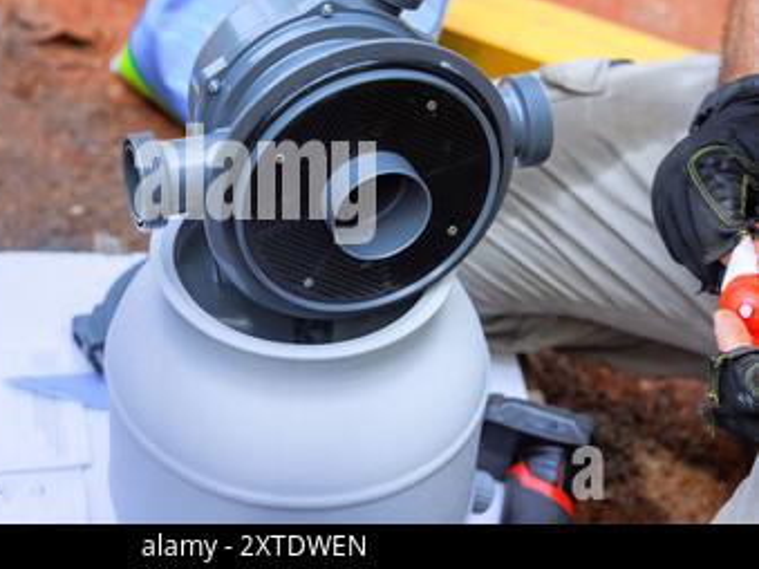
Any idea how wide the gray trouser leg located at (596,220) is?
A. 0.13 metres B. 0.21 metres
-> B
Any idea how wide the black mesh grate is?
A. 0.19 metres B. 0.07 metres C. 0.31 metres D. 0.11 metres
-> A
In this image, which is closer: the gray trouser leg located at (596,220) or the black mesh grate?
A. the black mesh grate B. the gray trouser leg
-> A
i need the depth for the white filter tank
A. 1.50 metres B. 2.44 metres C. 0.93 metres
-> A
